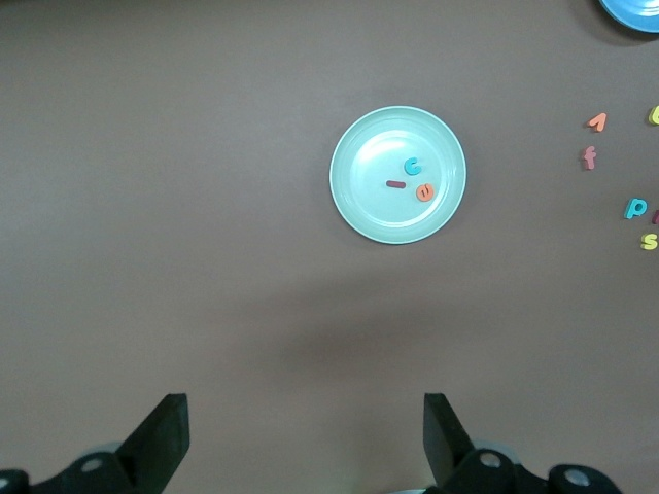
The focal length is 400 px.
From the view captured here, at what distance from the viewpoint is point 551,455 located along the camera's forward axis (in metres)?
0.669

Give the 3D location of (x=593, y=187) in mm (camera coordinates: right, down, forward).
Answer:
(395, -97, 599)

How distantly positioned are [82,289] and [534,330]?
727mm

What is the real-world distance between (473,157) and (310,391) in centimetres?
45.0

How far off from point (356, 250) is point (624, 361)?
473mm

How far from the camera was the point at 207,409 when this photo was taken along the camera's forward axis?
2.179 ft

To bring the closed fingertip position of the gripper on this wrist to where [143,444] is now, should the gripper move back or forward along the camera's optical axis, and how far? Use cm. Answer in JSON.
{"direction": "back", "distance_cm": 4.9}

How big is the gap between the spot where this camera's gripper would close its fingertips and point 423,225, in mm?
468

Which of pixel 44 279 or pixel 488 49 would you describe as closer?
pixel 488 49

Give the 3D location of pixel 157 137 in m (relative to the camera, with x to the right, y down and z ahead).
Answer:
(-0.264, -0.172, 0.596)

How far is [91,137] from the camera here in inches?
23.51

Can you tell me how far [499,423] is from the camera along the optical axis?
66.0cm

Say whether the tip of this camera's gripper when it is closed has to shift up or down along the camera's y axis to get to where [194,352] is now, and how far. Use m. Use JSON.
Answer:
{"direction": "down", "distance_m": 0.103}

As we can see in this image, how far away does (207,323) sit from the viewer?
640 millimetres

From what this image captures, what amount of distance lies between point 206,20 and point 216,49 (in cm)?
4.3

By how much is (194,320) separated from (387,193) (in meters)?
0.365

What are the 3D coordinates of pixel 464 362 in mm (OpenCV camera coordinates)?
(214, 180, 644)

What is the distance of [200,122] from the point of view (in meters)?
0.592

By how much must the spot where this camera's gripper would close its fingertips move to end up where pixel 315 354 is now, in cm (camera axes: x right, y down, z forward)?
(-1.7, 10.5, 48.2)

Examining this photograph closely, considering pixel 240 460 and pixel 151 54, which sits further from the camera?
pixel 240 460

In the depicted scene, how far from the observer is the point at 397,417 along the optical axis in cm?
66.1

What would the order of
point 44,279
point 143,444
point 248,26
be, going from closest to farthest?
point 143,444 → point 248,26 → point 44,279

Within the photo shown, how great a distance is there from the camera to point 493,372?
0.646 m

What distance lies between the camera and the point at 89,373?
65.7cm

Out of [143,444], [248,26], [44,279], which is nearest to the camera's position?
[143,444]

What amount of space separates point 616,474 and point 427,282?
47.2 centimetres
